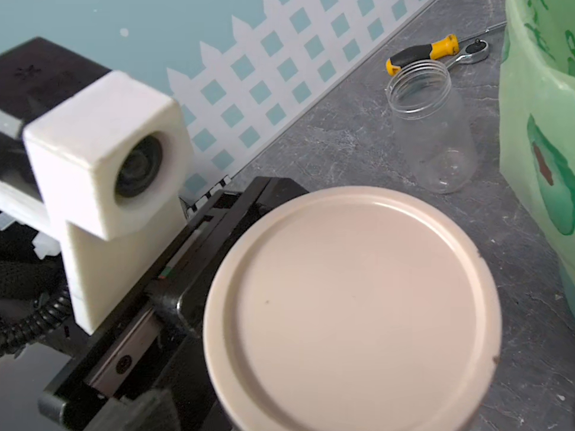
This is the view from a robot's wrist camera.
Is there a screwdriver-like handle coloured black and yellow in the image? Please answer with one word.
Yes
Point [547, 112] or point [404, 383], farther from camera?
point [547, 112]
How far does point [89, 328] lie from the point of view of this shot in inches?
6.2
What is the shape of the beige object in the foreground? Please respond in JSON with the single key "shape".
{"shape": "round"}
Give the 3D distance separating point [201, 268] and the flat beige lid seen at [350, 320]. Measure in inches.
2.8
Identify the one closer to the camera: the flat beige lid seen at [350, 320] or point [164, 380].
flat beige lid seen at [350, 320]
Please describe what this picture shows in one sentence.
The picture shows a round beige lid-like object in front of black and white robotic equipment, with a clear jar, some hand tools and a light green bag on a grey surface beside a patterned wall.
